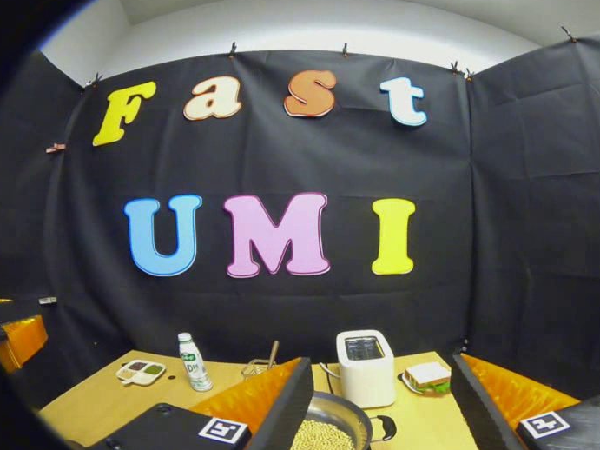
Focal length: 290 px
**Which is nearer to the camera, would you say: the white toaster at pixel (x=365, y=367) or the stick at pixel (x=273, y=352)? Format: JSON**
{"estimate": "white toaster"}

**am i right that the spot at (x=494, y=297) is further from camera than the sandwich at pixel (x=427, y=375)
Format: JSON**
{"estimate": true}

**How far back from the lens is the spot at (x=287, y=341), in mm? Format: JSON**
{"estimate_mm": 964}

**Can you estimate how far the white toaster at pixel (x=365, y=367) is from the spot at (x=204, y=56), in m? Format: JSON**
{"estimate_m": 1.457}

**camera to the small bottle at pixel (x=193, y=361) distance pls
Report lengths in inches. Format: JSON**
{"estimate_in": 25.7}

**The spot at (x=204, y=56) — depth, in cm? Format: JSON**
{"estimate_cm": 101.6}

